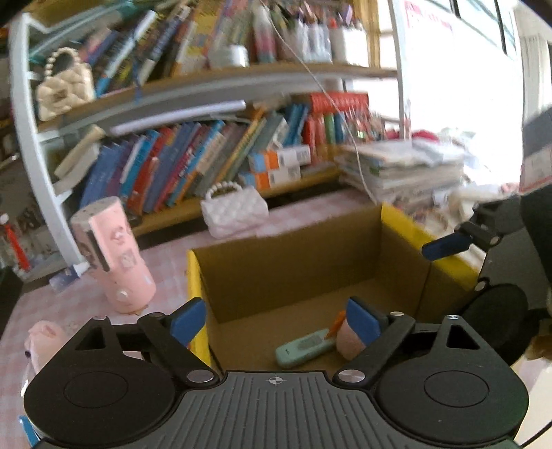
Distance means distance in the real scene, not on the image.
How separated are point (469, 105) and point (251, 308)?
1849mm

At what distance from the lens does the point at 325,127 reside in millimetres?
696

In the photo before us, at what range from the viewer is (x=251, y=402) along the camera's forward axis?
0.051 metres

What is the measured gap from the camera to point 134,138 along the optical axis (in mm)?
480

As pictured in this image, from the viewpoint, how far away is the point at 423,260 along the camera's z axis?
0.248 m

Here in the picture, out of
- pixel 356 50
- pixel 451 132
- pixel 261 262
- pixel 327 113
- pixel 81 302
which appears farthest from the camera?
pixel 451 132

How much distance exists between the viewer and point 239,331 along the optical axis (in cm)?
30.7

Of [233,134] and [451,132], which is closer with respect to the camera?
[233,134]

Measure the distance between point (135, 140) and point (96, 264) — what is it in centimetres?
32.4

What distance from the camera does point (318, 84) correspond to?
75.5 centimetres

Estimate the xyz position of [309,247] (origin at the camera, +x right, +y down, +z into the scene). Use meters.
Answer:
(0.036, 0.010, 0.291)

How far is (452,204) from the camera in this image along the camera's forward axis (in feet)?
1.490

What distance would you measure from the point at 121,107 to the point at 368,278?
0.610m

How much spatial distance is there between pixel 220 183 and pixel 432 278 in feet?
1.613

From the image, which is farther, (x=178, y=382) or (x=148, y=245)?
(x=148, y=245)

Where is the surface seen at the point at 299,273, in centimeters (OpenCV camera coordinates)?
(2.6, 4.2, 30.8)

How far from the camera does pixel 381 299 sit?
320mm

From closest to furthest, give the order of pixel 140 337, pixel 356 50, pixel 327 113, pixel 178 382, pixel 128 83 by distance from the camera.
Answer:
1. pixel 178 382
2. pixel 140 337
3. pixel 128 83
4. pixel 356 50
5. pixel 327 113

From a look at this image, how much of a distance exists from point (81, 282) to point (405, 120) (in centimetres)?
93.4

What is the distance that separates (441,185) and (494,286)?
49.8cm

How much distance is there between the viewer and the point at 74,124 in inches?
16.48

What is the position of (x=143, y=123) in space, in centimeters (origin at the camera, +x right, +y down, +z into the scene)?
(-27.8, -23.9, 44.4)
